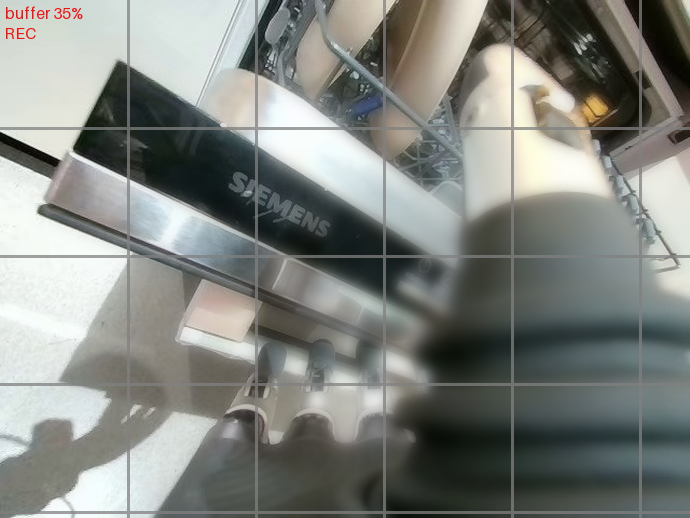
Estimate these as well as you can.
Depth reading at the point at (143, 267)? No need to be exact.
61 cm

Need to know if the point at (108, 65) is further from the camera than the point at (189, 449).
No

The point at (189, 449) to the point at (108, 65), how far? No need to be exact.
58 cm

